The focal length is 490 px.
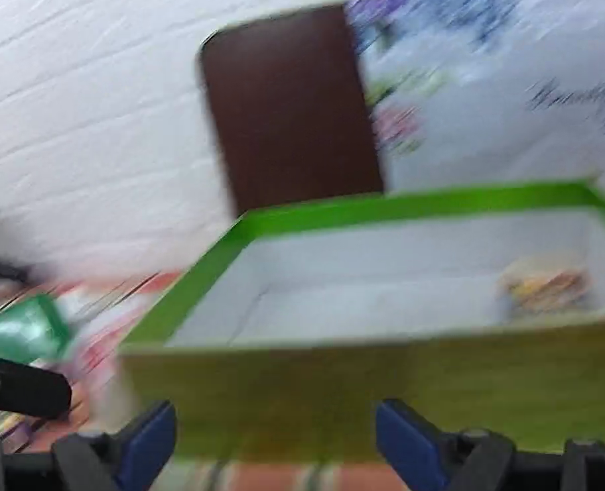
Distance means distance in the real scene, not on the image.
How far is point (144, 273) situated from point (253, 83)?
0.832 feet

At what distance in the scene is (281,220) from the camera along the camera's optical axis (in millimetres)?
383

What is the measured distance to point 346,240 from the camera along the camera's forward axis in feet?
1.240

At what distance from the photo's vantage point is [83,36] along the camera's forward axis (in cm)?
51.0

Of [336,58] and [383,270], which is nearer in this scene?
[383,270]

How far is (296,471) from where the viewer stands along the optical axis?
20.7 centimetres

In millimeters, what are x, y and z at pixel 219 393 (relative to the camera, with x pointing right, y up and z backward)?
(-35, -62, -199)

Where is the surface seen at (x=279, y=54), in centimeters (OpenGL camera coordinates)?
(-2.1, 19.0, -46.3)

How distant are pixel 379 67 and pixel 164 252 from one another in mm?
324

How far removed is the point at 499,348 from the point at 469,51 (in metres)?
0.348

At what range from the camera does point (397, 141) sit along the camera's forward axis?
459 millimetres

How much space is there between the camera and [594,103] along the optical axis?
0.405m

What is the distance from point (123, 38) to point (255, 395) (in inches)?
18.41

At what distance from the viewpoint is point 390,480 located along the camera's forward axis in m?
0.193

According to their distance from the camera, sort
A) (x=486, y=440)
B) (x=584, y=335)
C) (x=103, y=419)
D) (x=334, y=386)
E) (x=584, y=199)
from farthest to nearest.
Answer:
(x=584, y=199), (x=103, y=419), (x=334, y=386), (x=584, y=335), (x=486, y=440)

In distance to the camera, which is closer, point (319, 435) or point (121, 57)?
point (319, 435)

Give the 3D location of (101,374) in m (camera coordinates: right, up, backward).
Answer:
(-0.121, -0.076, -0.272)

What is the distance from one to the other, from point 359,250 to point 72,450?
31.4cm

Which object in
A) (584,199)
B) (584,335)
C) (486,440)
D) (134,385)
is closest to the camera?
(486,440)

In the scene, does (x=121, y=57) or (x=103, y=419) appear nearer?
(x=103, y=419)

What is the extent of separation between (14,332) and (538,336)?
1.193ft

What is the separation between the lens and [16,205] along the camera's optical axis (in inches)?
23.64

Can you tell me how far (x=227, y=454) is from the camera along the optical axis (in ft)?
0.702
